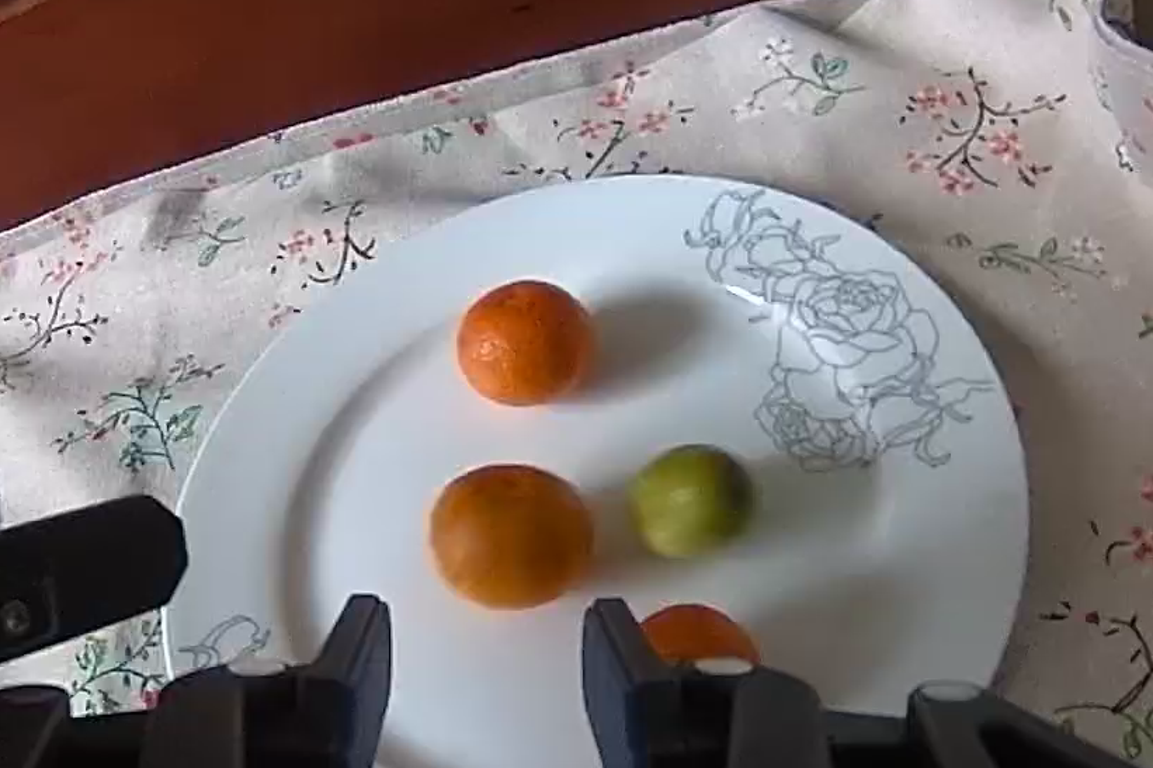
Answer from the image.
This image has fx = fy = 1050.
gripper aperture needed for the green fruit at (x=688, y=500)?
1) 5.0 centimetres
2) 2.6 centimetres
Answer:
2
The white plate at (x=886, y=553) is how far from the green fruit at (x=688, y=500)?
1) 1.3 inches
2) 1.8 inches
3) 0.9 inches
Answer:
2
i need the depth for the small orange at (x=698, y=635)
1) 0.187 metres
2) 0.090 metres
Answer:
1
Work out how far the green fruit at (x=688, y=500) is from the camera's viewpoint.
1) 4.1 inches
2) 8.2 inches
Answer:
2
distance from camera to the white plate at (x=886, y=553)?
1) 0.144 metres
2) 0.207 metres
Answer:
2
